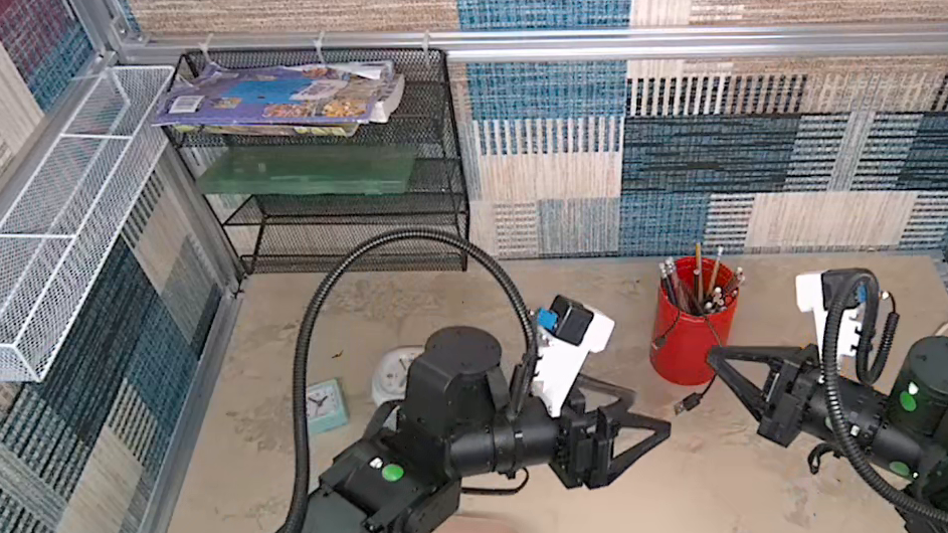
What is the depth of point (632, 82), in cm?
103.2
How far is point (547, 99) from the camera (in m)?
1.05
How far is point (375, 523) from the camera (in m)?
0.52
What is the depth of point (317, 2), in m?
0.92
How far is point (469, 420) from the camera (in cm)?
57.5
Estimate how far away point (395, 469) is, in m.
0.55
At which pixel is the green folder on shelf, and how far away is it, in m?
(236, 169), 1.015 m
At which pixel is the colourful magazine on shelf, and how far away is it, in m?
(286, 95), 0.843 m
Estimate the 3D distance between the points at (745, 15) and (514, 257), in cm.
51.3
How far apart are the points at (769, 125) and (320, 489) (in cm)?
82.7
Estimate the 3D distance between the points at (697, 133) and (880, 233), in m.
0.38
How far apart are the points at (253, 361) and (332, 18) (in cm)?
49.5
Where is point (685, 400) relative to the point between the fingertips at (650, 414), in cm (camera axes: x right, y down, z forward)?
3.5, -1.1, 2.5
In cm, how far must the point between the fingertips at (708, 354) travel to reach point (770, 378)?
6.4
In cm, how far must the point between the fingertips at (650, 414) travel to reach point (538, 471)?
11.6
